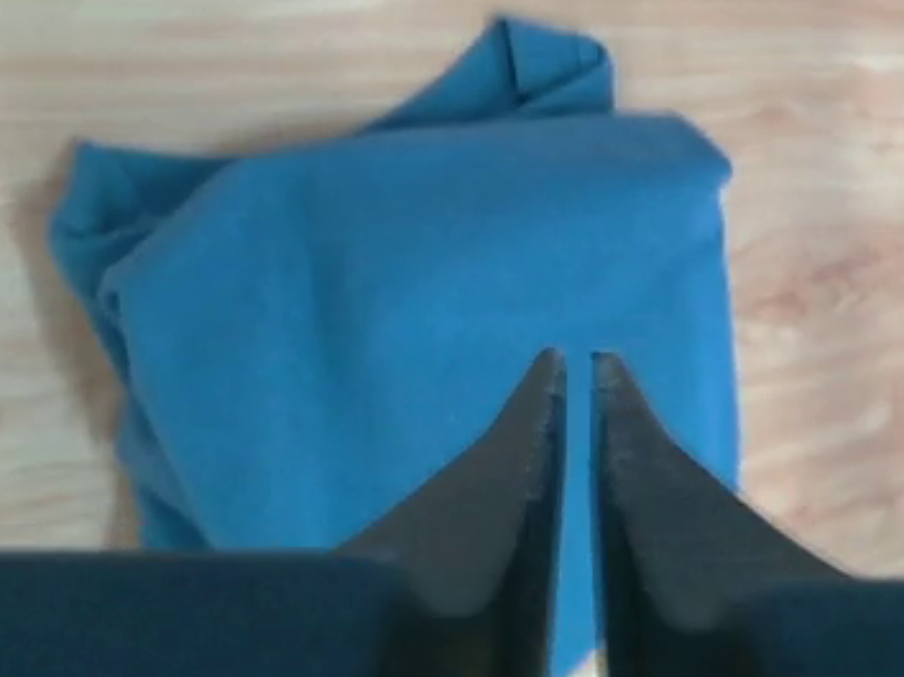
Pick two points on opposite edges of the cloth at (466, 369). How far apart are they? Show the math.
True span ~ 20.8 cm
Opposite edges: (128, 470), (726, 292)
Span in the image = sqrt((726 - 128)**2 + (470 - 292)**2) = 624 px
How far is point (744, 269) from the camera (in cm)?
45.5
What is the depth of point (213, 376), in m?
0.285
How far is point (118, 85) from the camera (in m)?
0.303
